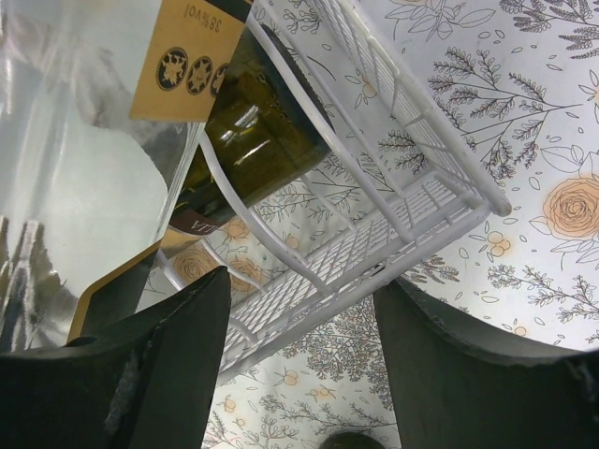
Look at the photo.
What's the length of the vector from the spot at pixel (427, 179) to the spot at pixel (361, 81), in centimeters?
Roughly 7.8 cm.
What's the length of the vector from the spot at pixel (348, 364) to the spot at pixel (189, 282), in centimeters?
Roughly 14.8 cm.
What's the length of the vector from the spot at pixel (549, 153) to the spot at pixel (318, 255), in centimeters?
Roughly 16.3 cm.
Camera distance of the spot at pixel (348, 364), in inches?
Maybe 11.6 in.
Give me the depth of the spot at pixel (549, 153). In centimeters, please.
22.9 cm or so.
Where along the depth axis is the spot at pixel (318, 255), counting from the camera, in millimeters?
265 mm.
